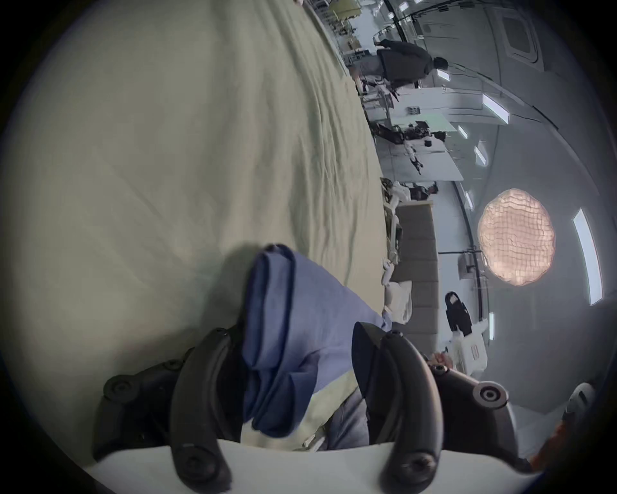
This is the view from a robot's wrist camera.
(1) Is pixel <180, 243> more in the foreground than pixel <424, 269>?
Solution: yes
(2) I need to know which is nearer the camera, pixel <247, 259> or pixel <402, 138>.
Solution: pixel <247, 259>
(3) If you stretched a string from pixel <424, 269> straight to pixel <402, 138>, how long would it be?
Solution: 2.182 m
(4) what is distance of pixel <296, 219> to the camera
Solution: 0.141 m
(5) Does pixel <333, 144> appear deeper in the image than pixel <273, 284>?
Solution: yes
